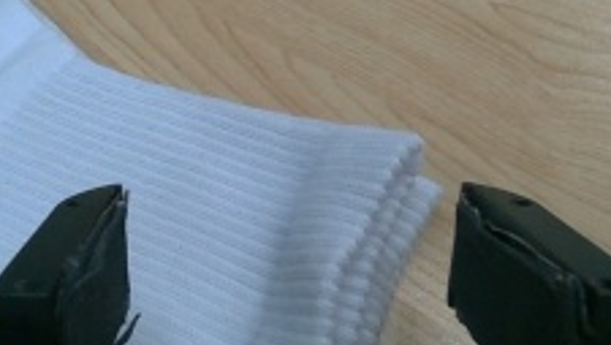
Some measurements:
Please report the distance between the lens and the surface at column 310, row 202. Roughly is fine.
About 13 centimetres.
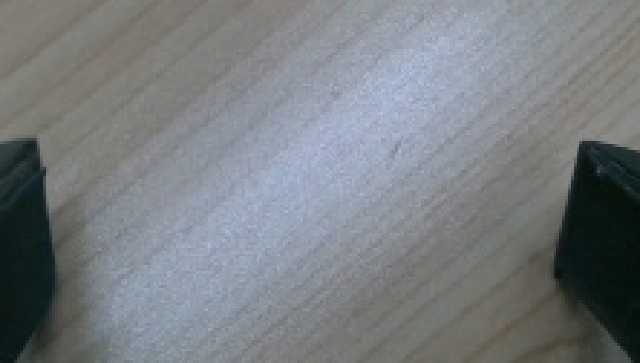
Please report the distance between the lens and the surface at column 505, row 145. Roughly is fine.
About 12 centimetres.
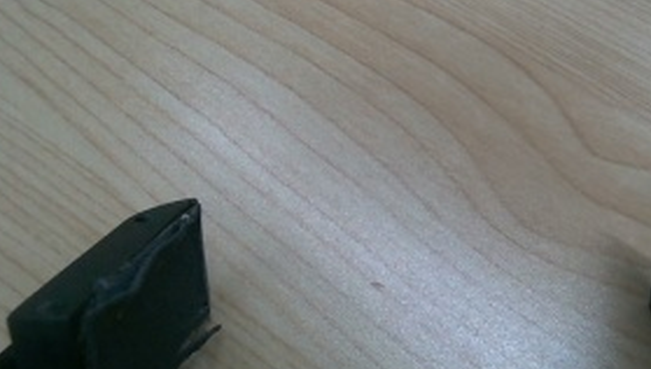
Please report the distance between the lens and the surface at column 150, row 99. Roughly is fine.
About 13 centimetres.
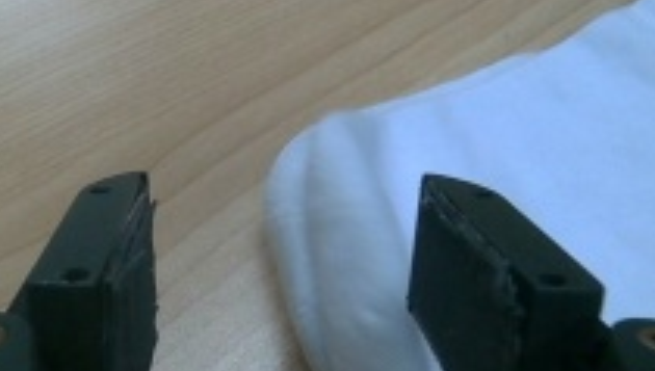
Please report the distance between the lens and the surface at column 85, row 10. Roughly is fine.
About 20 centimetres.
